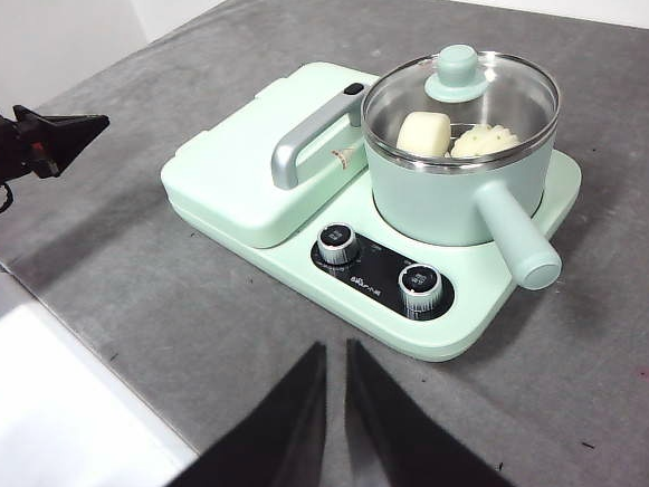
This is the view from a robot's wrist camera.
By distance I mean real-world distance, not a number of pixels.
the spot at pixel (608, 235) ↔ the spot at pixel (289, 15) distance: 0.71 metres
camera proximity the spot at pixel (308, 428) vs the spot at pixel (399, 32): The spot at pixel (308, 428)
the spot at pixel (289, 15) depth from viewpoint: 0.94 metres
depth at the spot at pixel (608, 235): 0.47 metres
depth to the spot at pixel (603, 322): 0.41 metres
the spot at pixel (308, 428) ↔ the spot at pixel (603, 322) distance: 0.40 metres
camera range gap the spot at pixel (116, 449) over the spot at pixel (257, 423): 0.33 metres
